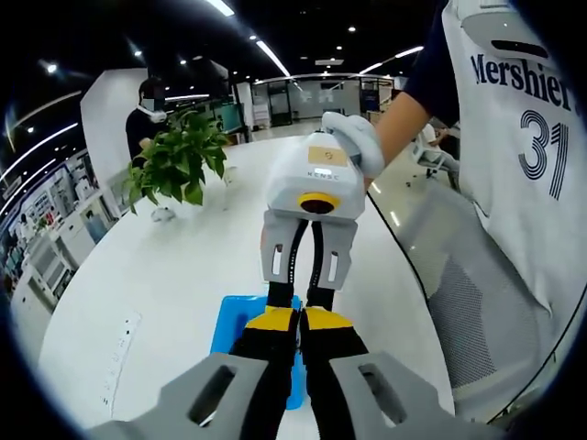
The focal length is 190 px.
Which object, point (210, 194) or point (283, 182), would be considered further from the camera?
point (210, 194)

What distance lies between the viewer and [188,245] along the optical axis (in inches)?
19.01

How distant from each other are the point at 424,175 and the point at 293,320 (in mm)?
3125

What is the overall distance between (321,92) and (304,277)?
6.423m

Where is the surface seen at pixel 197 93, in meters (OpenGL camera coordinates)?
(-3.004, 3.869, -4.392)

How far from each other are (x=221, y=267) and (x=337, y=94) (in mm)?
6444

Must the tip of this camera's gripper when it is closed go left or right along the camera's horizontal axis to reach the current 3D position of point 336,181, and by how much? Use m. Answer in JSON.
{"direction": "right", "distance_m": 0.021}

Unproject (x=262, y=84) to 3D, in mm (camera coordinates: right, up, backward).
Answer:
(-1081, 4389, -5054)

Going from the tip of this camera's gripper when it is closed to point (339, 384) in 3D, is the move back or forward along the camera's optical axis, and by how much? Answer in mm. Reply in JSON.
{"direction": "back", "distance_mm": 74}

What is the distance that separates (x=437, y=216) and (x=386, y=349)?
276mm

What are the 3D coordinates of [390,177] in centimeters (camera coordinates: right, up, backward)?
(135.9, 63.2, -252.3)

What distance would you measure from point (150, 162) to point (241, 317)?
0.496m

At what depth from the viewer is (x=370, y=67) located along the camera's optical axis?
4403mm

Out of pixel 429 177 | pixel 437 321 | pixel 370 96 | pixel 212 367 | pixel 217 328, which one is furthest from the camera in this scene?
pixel 370 96

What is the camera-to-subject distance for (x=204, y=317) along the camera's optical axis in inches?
11.70

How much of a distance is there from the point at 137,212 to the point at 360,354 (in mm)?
1093

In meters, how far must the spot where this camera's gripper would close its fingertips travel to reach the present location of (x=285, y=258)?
0.060

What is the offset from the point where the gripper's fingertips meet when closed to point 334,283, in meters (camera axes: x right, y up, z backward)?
(0.030, 0.004, -0.045)

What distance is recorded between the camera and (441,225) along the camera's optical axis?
1.032 feet

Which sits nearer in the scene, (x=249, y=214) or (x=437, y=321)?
(x=437, y=321)

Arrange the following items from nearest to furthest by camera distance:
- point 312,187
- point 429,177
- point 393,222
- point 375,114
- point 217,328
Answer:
point 312,187
point 217,328
point 393,222
point 429,177
point 375,114

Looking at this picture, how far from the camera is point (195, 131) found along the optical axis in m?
0.497

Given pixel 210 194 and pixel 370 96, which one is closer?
pixel 210 194

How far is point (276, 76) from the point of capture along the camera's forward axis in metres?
4.922

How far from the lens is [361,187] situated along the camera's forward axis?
0.125m

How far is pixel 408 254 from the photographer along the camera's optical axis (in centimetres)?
39.6

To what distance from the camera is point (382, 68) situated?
432.4 cm
